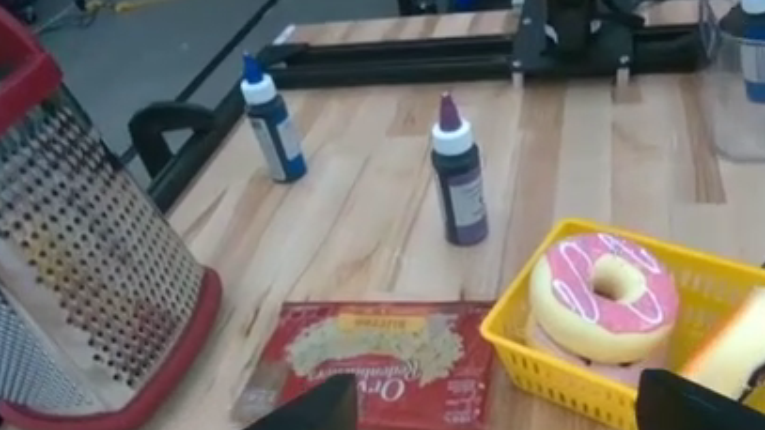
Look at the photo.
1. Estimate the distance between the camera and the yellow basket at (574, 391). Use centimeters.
33.3 cm.
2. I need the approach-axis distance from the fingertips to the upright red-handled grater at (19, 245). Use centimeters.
20.2 cm.
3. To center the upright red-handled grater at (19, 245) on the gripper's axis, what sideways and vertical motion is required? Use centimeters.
23.2 cm to the left / 2.8 cm down.
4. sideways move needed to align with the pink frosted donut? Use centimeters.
7.4 cm to the right.
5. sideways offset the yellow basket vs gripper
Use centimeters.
5.7 cm to the right.
